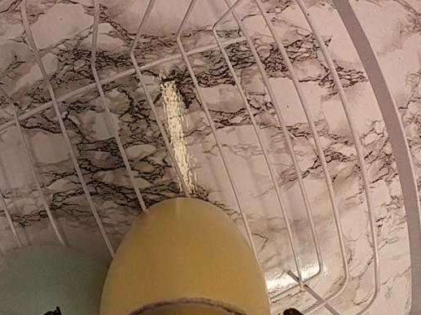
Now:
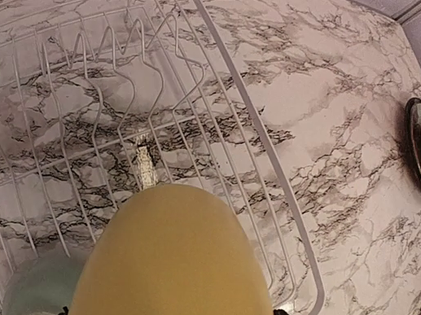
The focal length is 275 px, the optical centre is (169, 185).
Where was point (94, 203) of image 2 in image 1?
[100, 164]
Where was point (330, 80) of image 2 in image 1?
[401, 16]
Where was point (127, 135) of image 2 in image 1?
[146, 64]
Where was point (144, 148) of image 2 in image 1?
[172, 83]
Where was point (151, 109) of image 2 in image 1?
[179, 28]
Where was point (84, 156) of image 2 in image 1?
[84, 97]
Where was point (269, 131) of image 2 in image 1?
[338, 69]
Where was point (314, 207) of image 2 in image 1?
[388, 174]
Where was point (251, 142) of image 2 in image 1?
[318, 80]
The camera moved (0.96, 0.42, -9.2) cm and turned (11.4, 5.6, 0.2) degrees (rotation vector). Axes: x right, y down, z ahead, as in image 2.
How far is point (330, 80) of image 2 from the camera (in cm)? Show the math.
Same point in image 1: (401, 16)
Lens distortion: too large to triangulate
Depth by eye ≈ 37.4 cm
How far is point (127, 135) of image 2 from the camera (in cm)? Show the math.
Same point in image 1: (146, 64)
Lens distortion: too large to triangulate
Depth by eye ≈ 29.8 cm
